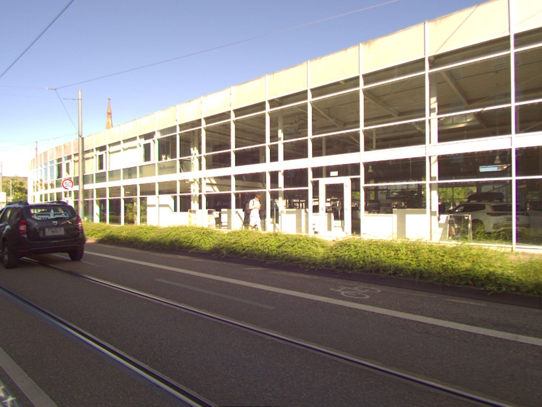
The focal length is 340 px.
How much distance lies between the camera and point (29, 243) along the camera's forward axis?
7.29m

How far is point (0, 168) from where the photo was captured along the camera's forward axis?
44025 mm

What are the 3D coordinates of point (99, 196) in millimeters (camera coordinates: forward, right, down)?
(28152, -14770, -561)

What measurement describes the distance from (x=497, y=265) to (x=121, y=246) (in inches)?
470

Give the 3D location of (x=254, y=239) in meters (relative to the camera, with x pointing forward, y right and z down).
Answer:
(9.26, -0.47, 0.95)

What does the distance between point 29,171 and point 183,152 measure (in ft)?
103

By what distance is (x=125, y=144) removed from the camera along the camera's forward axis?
2298 centimetres

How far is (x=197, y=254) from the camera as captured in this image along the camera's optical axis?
10.1m

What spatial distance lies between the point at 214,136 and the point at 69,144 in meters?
16.1

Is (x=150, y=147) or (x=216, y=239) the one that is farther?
(x=150, y=147)

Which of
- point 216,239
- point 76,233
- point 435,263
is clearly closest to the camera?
point 435,263

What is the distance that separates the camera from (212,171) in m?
17.1

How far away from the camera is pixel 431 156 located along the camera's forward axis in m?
11.2

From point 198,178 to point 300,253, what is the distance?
11020 millimetres

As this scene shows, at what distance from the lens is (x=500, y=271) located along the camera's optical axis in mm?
5742

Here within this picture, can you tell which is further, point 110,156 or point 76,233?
point 110,156

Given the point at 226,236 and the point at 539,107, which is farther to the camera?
the point at 539,107

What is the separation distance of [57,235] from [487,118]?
23.0 m

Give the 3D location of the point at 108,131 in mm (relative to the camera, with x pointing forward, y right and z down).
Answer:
(24133, -11982, -5170)

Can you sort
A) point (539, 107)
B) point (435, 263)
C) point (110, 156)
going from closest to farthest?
point (435, 263), point (539, 107), point (110, 156)

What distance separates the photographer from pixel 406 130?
23.5 m

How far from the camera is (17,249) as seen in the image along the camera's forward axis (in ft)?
24.7

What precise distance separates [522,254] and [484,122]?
18.1 metres
